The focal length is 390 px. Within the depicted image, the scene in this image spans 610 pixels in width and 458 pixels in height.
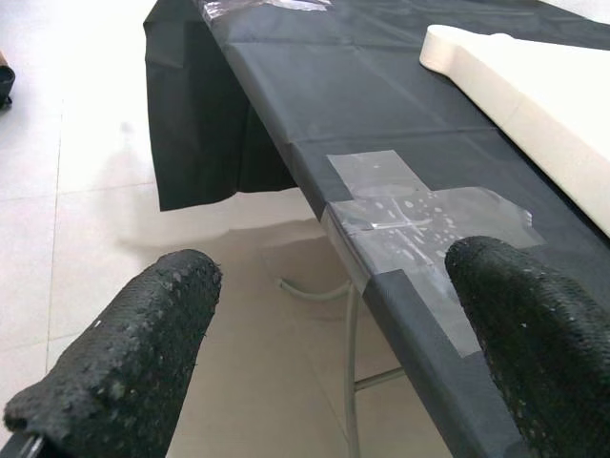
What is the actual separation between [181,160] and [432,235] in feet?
2.461

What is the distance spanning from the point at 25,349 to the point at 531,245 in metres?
0.973

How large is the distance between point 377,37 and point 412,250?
36.1 cm

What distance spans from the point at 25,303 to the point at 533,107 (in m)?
1.067

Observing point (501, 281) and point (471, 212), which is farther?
point (471, 212)

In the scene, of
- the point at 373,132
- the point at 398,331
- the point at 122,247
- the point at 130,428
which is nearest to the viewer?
the point at 130,428

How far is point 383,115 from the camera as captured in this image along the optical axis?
1.049 feet

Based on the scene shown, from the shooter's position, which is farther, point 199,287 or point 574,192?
point 574,192

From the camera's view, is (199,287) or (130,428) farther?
(199,287)

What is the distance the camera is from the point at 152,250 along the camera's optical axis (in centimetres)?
109.3

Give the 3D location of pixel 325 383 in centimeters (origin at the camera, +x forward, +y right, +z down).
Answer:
(88.7, 3.5, 34.8)

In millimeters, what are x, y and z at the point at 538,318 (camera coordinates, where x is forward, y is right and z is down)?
(69, 41, 16)

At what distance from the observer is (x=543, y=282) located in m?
0.073

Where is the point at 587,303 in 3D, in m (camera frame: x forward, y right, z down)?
(0.067, 0.048, 0.012)

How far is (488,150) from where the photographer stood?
0.990 ft

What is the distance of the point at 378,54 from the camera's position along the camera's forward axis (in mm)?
424

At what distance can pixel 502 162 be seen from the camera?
0.291m

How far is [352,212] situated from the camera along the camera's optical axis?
0.746ft

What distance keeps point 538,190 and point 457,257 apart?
214 millimetres

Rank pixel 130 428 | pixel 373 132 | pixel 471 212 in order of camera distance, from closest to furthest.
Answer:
pixel 130 428
pixel 471 212
pixel 373 132

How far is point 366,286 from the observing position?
0.643 ft

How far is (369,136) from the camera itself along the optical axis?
291 millimetres
